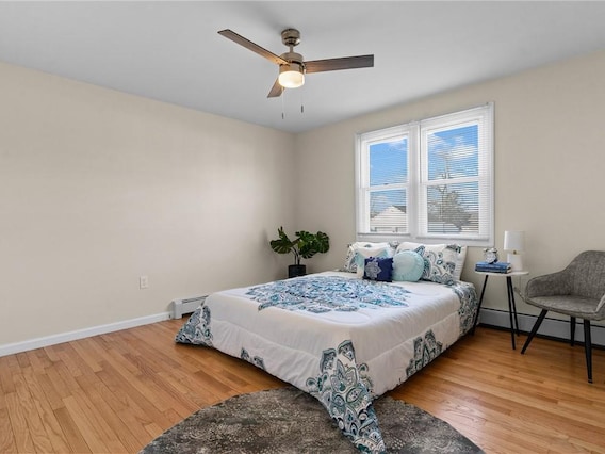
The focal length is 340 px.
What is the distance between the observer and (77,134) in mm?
3363

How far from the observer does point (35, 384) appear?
7.99 feet

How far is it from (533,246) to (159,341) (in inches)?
143

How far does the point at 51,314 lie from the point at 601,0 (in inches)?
194

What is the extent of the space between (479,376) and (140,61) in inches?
145

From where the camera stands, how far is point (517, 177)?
321 centimetres

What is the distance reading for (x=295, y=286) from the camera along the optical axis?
10.4ft

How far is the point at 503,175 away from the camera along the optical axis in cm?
329

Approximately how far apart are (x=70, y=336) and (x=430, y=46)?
4116mm

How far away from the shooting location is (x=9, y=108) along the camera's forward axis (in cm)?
302

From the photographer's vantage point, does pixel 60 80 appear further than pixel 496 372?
Yes

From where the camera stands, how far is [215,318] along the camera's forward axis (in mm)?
2938

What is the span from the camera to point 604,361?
2512 millimetres

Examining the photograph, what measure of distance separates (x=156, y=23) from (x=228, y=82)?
1025mm

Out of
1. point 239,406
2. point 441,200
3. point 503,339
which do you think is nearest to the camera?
point 239,406

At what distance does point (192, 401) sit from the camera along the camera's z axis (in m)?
2.14

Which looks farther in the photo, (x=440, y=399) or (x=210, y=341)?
(x=210, y=341)

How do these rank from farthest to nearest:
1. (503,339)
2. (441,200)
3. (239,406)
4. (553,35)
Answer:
(441,200) → (503,339) → (553,35) → (239,406)

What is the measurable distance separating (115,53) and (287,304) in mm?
2459

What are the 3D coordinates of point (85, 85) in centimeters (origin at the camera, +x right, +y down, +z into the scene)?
(-212, -139, 341)

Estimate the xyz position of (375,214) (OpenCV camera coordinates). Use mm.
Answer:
(979, -163, 4477)

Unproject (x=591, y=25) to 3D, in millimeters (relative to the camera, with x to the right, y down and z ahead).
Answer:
(2085, -1454, 2358)
